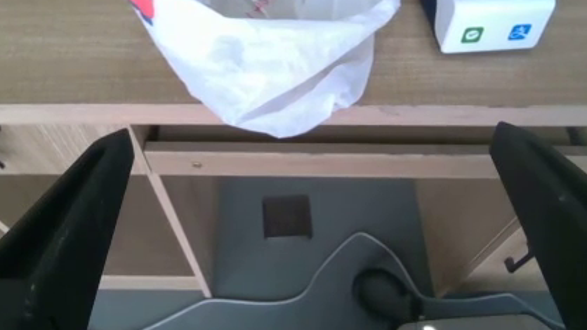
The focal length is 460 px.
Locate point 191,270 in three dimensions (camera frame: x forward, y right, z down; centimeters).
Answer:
(93.3, -20.8, 21.7)

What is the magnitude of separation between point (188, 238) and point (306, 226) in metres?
0.39

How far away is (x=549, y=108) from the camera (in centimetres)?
43.5

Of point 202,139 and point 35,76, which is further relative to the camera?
point 202,139

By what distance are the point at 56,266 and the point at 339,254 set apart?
102.2 centimetres

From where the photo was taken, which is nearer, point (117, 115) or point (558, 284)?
point (558, 284)

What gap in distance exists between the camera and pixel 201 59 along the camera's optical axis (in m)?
0.35

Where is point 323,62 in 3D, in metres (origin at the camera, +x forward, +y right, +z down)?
(0.394, 0.025, -0.086)

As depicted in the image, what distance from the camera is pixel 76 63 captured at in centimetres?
43.1

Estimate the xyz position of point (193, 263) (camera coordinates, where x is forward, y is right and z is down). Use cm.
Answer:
(84.6, -18.6, 18.3)

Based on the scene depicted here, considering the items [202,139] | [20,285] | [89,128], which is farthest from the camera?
[202,139]

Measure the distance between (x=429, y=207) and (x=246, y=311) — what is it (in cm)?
47.3

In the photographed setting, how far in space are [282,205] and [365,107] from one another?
0.73 metres

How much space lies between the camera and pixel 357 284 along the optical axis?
1029 mm

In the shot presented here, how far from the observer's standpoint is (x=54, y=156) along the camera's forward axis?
1.644 feet

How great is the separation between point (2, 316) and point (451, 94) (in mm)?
417

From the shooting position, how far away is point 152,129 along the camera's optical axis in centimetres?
50.9

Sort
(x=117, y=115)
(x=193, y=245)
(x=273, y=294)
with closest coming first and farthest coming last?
(x=117, y=115)
(x=193, y=245)
(x=273, y=294)

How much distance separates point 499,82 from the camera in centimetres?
44.4

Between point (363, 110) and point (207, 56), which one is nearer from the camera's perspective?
point (207, 56)

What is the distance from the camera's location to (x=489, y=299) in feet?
3.35

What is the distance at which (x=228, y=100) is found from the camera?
0.36m

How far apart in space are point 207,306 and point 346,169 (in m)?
0.60
